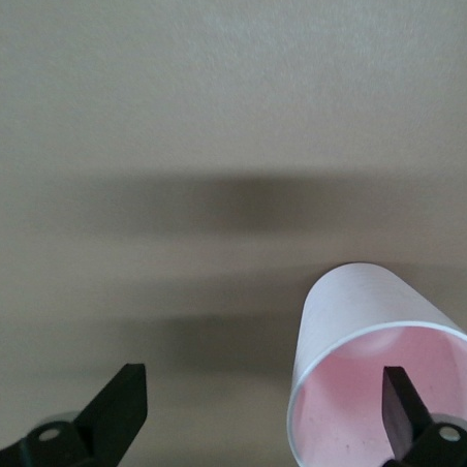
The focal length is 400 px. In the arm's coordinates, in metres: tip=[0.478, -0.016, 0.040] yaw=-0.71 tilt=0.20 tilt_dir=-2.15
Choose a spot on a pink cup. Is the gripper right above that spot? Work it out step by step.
Pink cup: pixel (367, 322)
Where the gripper would land: (269, 310)
Offset right in the image ≈ 0.037 m
Offset up in the image ≈ 0.034 m (measured parallel to the ground, though from here the point appears below the landing spot)
Image right, in the arm's axes = (cos(yaw), sin(yaw)) = (cos(-0.71), sin(-0.71)) = (0.758, -0.652)
Image up, in the arm's axes = (-sin(yaw), cos(yaw)) = (0.652, 0.758)
Move = offset right · image right + offset up · image up = 0.037 · (0.758, -0.652) + 0.034 · (0.652, 0.758) = (0.050, 0.002) m
New position = tip + move = (0.478, -0.016) + (0.050, 0.002) = (0.528, -0.014) m
Distance to move = √(0.050² + 0.002²) = 0.050 m
Lined up (within 0.02 m)? 0.050 ≥ 0.02, so no
